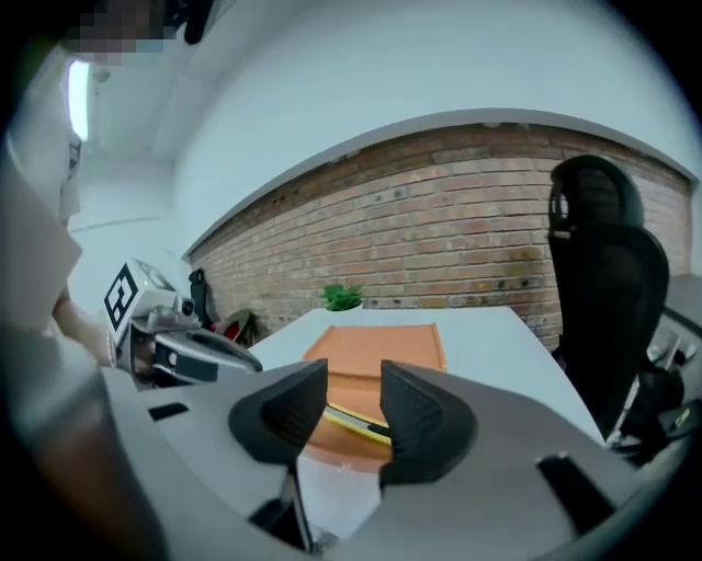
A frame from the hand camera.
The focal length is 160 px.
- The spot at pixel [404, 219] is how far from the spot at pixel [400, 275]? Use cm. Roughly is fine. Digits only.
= 24
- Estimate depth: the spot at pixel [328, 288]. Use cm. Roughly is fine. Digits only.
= 51
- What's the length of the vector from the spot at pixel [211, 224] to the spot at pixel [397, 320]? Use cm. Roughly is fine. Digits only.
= 162
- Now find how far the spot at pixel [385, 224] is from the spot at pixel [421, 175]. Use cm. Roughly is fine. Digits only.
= 25
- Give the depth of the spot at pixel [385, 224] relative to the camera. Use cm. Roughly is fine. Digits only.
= 70
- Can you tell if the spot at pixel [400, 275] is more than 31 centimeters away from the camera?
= yep
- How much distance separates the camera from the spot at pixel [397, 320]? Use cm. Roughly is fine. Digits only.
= 55
